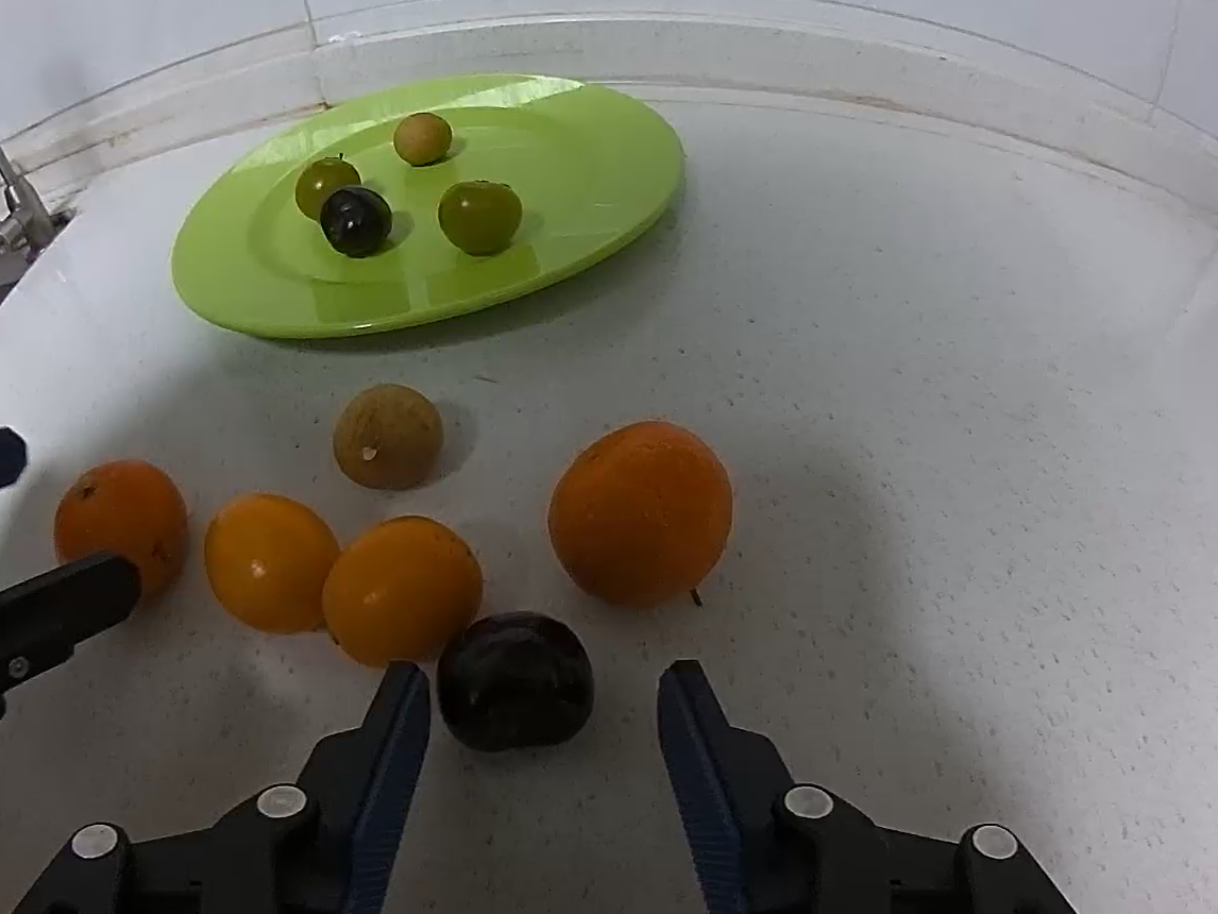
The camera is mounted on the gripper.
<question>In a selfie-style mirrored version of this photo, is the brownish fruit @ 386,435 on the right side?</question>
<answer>Yes</answer>
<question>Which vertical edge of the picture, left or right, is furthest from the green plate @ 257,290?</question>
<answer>Right</answer>
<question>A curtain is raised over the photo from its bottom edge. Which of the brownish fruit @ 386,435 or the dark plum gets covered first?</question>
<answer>The dark plum</answer>
